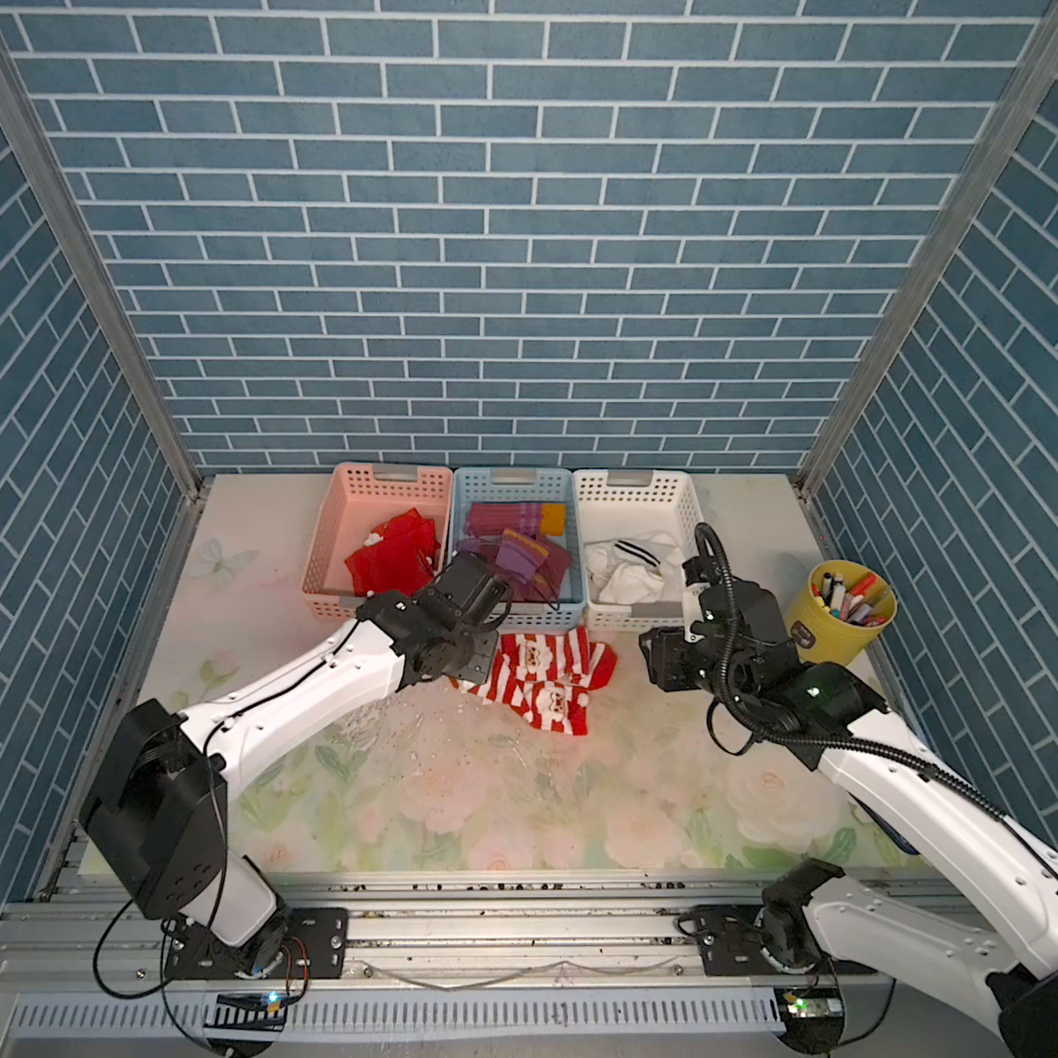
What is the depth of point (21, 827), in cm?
80.5
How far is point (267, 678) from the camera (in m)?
0.50
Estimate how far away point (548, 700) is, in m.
0.93
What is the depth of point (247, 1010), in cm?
73.8
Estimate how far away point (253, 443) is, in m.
1.21
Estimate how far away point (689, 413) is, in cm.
115.2
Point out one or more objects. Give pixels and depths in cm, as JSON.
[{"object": "white sock black stripes", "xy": [636, 575], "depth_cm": 100.5}, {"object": "yellow pen cup", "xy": [847, 605], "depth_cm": 92.4}]
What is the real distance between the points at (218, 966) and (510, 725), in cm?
44.8
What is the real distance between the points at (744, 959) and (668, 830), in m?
0.15
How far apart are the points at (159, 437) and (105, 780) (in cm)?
84.2
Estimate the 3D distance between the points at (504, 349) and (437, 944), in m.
0.84
